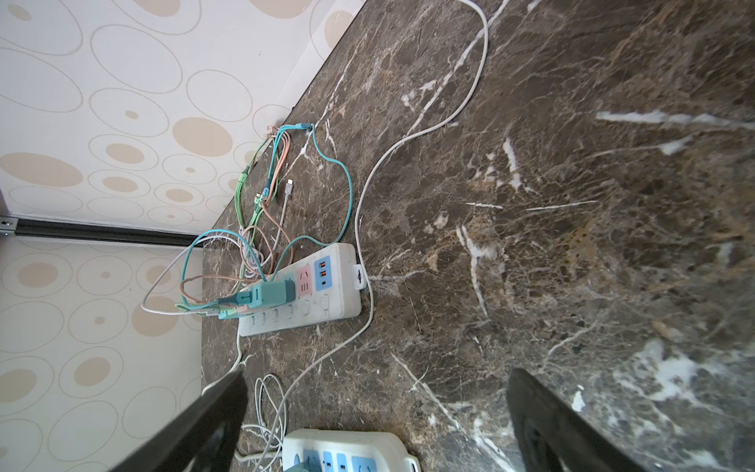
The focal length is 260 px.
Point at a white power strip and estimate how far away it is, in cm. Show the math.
Location: (328, 279)
Opposite edges: (294, 262), (305, 325)
Span in the image = √((305 − 294)² + (325 − 262)²) = 64 px
Physical span ≈ 7.9 cm
Distance from the camera = focal length × physical span / span in the image = 260 × 7.9 / 64 = 32.1 cm
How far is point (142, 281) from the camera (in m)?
0.754
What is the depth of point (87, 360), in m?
0.628
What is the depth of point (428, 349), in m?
0.235
